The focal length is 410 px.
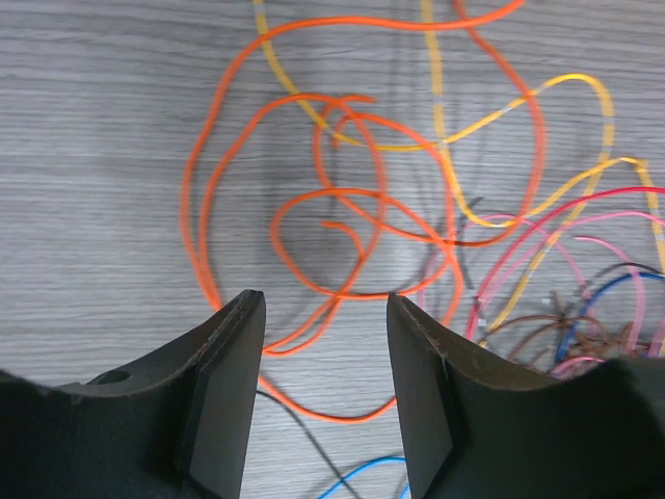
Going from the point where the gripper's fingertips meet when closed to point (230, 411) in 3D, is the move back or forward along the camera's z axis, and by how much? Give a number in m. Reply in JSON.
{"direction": "back", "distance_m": 0.052}

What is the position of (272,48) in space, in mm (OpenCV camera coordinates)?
(-21, -71, 142)

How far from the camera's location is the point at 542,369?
210 millimetres

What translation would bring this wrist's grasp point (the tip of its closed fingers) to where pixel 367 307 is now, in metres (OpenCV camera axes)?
(0.019, 0.007, 0.034)

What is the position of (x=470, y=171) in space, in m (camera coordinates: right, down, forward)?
(0.056, -0.033, 0.168)

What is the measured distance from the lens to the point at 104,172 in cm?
14.7

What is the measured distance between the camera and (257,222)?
6.40 inches

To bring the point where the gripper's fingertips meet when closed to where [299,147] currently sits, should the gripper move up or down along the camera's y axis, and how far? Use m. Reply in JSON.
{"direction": "up", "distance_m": 0.058}

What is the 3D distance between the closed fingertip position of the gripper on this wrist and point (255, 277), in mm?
37

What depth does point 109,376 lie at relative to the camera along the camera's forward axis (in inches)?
2.82

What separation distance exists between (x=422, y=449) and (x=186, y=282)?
114mm

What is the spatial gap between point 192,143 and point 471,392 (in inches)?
5.05

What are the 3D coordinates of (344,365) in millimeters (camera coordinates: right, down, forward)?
(5, 54, 193)

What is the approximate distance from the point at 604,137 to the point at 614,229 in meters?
0.045

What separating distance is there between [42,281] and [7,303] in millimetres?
17

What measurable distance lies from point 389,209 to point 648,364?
0.448 ft

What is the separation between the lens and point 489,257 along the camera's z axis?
0.601 ft

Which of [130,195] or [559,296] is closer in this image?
[130,195]

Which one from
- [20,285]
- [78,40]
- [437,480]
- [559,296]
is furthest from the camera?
[559,296]

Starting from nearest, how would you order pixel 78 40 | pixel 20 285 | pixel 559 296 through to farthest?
pixel 78 40 < pixel 20 285 < pixel 559 296

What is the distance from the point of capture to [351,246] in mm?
172

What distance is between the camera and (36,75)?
0.438 feet

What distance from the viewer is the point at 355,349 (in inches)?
7.50

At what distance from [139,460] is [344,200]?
0.122 meters

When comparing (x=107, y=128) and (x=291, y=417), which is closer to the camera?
(x=107, y=128)

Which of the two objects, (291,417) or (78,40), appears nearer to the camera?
(78,40)

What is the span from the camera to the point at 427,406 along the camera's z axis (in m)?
0.087
